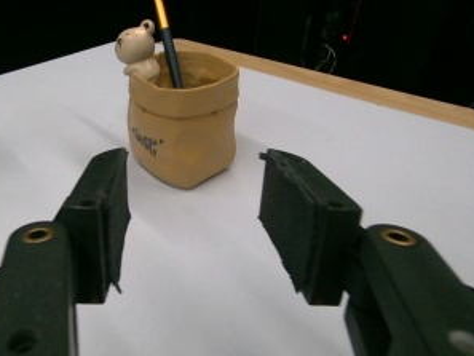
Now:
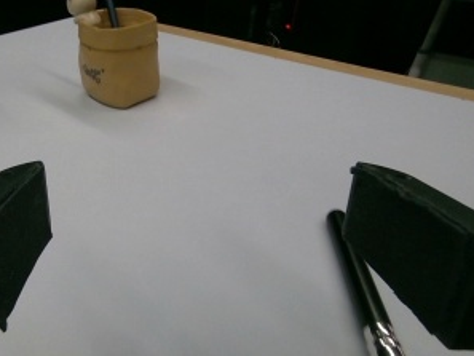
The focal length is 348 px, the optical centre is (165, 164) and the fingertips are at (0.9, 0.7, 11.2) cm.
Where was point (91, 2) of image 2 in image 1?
[149, 47]
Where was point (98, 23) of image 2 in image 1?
[156, 75]
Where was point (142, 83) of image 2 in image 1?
[214, 158]
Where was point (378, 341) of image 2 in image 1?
out of view
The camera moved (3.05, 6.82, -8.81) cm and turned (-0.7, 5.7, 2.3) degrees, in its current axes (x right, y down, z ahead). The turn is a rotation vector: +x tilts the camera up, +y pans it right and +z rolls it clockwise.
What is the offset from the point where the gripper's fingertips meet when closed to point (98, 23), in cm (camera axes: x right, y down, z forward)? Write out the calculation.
In image 1: (156, 75)
Lens distortion: small
Corrected for the turn = (156, 75) rotated by (0.7, -5.7, -2.3) degrees = (117, 71)
Disparity in y = 71 - 23 = 48 px
Pixels from centre = 71 - 164 = -93 px
Depth = (focal length × move down - pixels from centre × move ahead) / disparity = (348 × 6.82 - (-93) × (-8.81)) / 48 = (2373.36 - 819.33) / 48 = 1554.03 / 48 = 32.4 cm
Right of the camera = (x - centre x) × depth / focal length = (98 - 165) × 32.4 / 348 = -6.2 cm
Down from the camera = (y - centre y) × depth / focal length = (23 - 164) × 32.4 / 348 = -13.1 cm
From the fingertips = (right, down, depth) - fingertips = (-6.2, -13.1, 32.4) - (0.9, 0.7, 11.2) = (-7.1, -13.8, 21.2) cm
If I closed now, would that point be between the fingertips? no
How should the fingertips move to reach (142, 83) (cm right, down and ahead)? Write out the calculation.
In image 1: (214, 158)
Lens distortion: small
Corrected for the turn = (214, 158) rotated by (0.7, -5.7, -2.3) degrees = (179, 153)
Disparity in y = 153 - 83 = 70 px
Pixels from centre = 153 - 164 = -11 px
Depth = (focal length × move down - pixels from centre × move ahead) / disparity = (348 × 6.82 - (-11) × (-8.81)) / 70 = (2373.36 - 96.91) / 70 = 2276.45 / 70 = 32.5 cm
Right of the camera = (x - centre x) × depth / focal length = (142 - 165) × 32.5 / 348 = -2.1 cm
Down from the camera = (y - centre y) × depth / focal length = (83 - 164) × 32.5 / 348 = -7.6 cm
From the fingertips = (right, down, depth) - fingertips = (-2.1, -7.6, 32.5) - (0.9, 0.7, 11.2) = (-3.0, -8.3, 21.3) cm
If I closed now, would that point be between the fingertips? no
